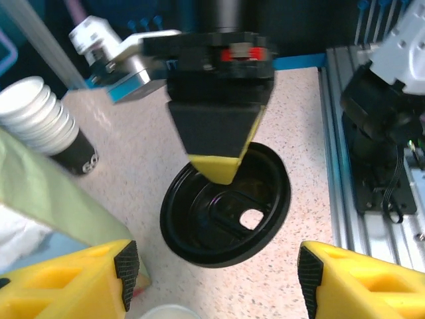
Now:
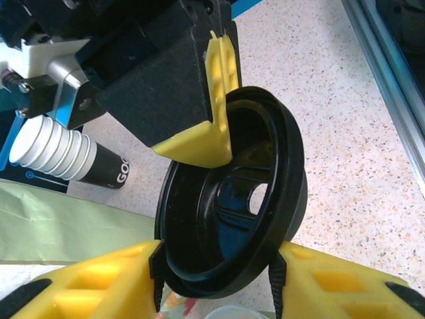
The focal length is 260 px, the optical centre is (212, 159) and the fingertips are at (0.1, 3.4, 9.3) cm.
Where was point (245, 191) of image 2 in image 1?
[238, 209]
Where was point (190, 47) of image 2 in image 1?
[252, 115]
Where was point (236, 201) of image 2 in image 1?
[227, 213]
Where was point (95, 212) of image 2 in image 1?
[74, 191]
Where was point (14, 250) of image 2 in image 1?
[18, 200]
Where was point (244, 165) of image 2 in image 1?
[237, 190]
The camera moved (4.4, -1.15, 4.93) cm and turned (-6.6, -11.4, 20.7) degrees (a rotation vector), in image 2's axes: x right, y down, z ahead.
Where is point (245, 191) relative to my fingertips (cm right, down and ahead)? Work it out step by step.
Match in image 1: (238, 209)
Lens distortion: small
Corrected for the turn = (238, 209) rotated by (6.6, 11.4, -20.7) degrees = (302, 158)
Shift in x = 302 − 245 = 57 px
Pixels from centre = 302 − 212 = 90 px
Depth = (focal length × move right − pixels from centre × move ahead) / shift = (260 × 4.4 − 90 × 4.93) / 57 = (1144 − 443.7) / 57 = 700.3 / 57 = 12.3 cm
Right of the camera = (x − centre x) × depth / focal length = (245 − 212) × 12.3 / 260 = 1.6 cm
Down from the camera = (y − centre y) × depth / focal length = (191 − 159) × 12.3 / 260 = 1.5 cm
From the fingertips = (right, down, depth) − fingertips = (1.6, 1.5, 12.3) − (0.1, 3.4, 9.3) = (1.5, -1.9, 3.0) cm
Between the fingers? no
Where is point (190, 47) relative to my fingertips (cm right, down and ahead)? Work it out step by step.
Match in image 1: (252, 115)
Lens distortion: small
Corrected for the turn = (252, 115) rotated by (6.6, 11.4, -20.7) degrees = (283, 59)
Shift in x = 283 − 190 = 93 px
Pixels from centre = 283 − 212 = 71 px
Depth = (focal length × move right − pixels from centre × move ahead) / shift = (260 × 4.4 − 71 × 4.93) / 93 = (1144 − 350.03) / 93 = 793.97 / 93 = 8.5 cm
Right of the camera = (x − centre x) × depth / focal length = (190 − 212) × 8.5 / 260 = -0.7 cm
Down from the camera = (y − centre y) × depth / focal length = (47 − 159) × 8.5 / 260 = -3.7 cm
From the fingertips = (right, down, depth) − fingertips = (-0.7, -3.7, 8.5) − (0.1, 3.4, 9.3) = (-0.8, -7.1, -0.8) cm
Between the fingers? no
